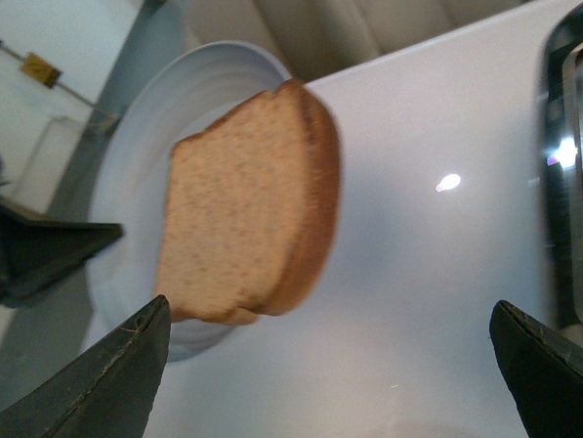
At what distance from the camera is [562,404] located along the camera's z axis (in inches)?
2.98

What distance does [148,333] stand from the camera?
3.41 inches

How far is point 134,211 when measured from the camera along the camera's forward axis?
30.1 centimetres

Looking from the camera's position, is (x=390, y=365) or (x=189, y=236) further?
(x=390, y=365)

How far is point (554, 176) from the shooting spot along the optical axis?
0.197 meters

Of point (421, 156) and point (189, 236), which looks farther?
point (421, 156)

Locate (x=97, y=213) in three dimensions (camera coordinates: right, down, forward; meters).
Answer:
(-0.149, -0.004, 0.299)

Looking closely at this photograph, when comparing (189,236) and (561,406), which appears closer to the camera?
(561,406)

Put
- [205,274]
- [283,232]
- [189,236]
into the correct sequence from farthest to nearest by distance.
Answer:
[189,236] > [205,274] > [283,232]

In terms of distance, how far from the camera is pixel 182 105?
28.8 centimetres

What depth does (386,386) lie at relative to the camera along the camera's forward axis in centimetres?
39.4

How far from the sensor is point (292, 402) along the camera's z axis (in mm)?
447

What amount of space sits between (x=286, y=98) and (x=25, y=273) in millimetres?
208

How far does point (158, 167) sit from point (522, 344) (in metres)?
0.277

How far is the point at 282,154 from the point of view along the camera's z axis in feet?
0.526

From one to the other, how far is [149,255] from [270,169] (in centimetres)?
15.9

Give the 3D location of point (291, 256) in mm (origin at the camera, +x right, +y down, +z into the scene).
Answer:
(0, 14, 141)

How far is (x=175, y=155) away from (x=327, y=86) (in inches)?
18.42

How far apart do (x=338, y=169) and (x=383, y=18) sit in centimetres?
58.1

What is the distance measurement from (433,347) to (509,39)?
0.391 meters

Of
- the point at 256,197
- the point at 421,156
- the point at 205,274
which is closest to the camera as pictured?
the point at 256,197

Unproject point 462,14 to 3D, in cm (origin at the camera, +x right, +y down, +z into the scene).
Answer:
(30.3, -36.2, 68.2)

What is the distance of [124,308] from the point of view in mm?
267
